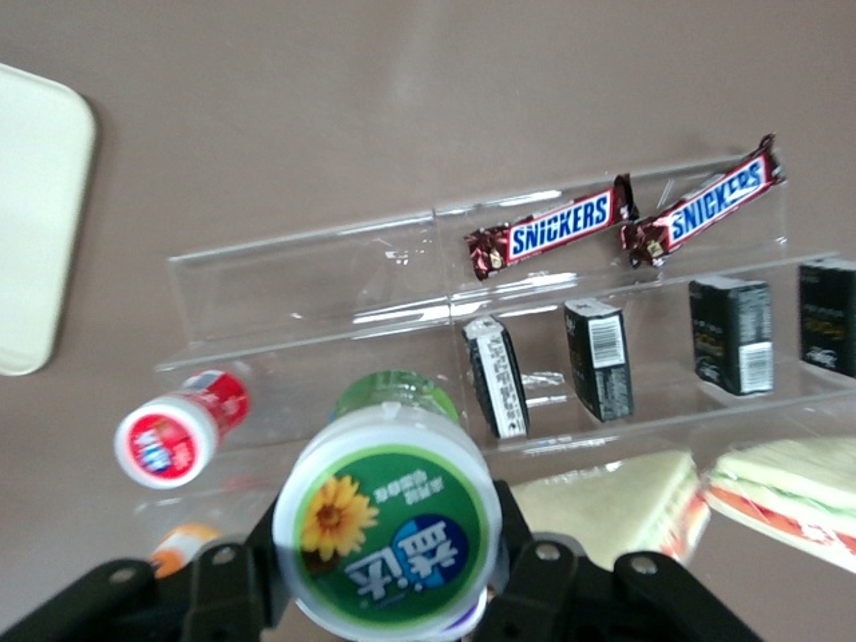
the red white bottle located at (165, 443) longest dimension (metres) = 0.093
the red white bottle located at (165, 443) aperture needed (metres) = 0.050
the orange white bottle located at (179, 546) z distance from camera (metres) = 0.325
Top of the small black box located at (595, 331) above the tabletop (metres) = 0.142
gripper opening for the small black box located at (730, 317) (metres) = 0.051
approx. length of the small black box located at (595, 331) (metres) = 0.081
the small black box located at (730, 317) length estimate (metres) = 0.077
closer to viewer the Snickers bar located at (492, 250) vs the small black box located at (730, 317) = small black box
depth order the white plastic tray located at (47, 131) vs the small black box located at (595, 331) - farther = white plastic tray
